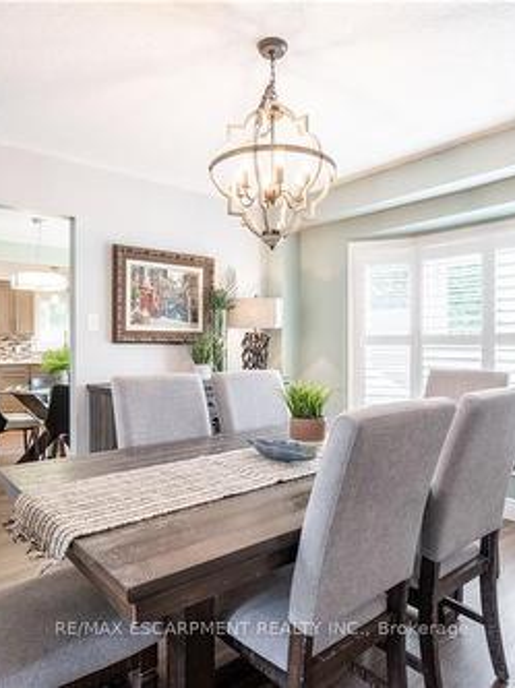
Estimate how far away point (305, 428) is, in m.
2.076
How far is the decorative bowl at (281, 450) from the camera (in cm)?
185.9
